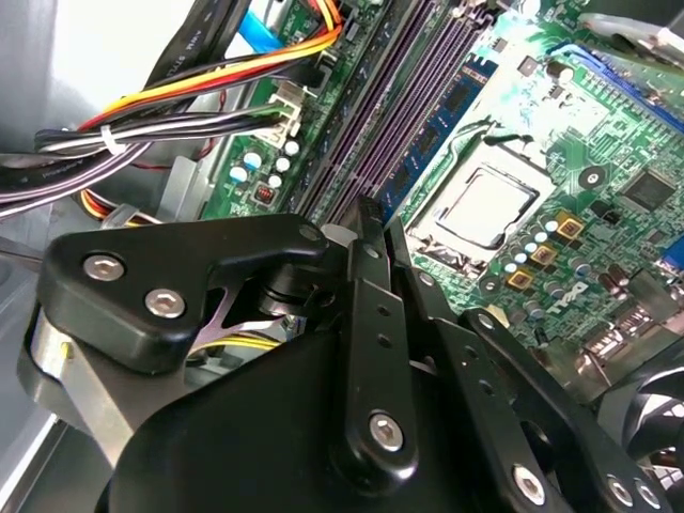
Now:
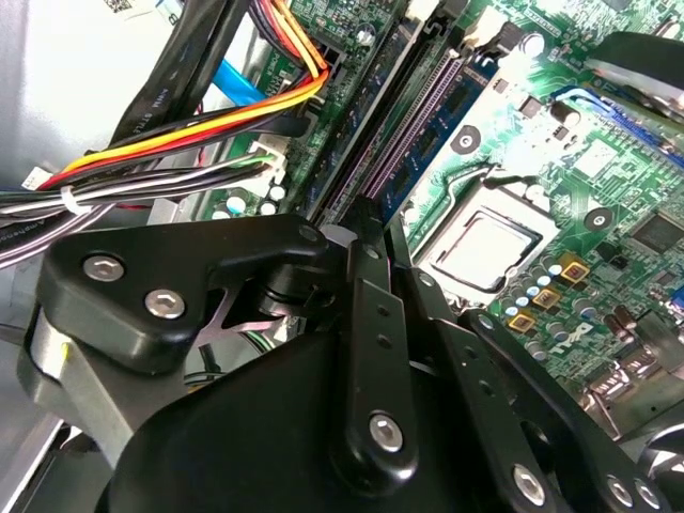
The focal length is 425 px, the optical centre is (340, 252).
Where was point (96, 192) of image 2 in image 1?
[133, 131]
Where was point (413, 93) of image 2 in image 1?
[418, 51]
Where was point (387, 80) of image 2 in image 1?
[394, 37]
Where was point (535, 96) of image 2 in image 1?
[532, 56]
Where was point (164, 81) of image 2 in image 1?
[198, 23]
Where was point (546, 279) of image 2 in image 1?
[543, 235]
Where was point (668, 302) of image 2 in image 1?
[659, 261]
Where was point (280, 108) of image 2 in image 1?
[298, 56]
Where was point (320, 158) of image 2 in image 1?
[331, 116]
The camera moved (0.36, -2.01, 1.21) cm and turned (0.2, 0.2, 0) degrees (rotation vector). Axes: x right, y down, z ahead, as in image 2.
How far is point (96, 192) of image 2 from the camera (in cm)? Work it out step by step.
Same point in image 1: (133, 131)
Lens distortion: small
With the camera's turn undone = (133, 131) rotated by (-0.2, -0.2, 0) degrees = (131, 132)
Parallax in y = 132 - 192 = -60 px
Pixels from centre = 132 - 252 = -120 px
Depth = (focal length × move down - pixels from centre × move ahead) / parallax = (425 × (-2.01) - (-120) × 1.21) / (-60) = (-854.25 - (-145.2)) / (-60) = -709.05 / (-60) = 11.8 cm
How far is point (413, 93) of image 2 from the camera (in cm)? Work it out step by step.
Same point in image 1: (418, 51)
Lens distortion: small
With the camera's turn undone = (418, 51) rotated by (-0.2, -0.2, 0) degrees = (416, 53)
Parallax in y = 53 - 93 = -40 px
Pixels from centre = 53 - 252 = -199 px
Depth = (focal length × move down - pixels from centre × move ahead) / parallax = (425 × (-2.01) - (-199) × 1.21) / (-40) = (-854.25 - (-240.79)) / (-40) = -613.46 / (-40) = 15.3 cm
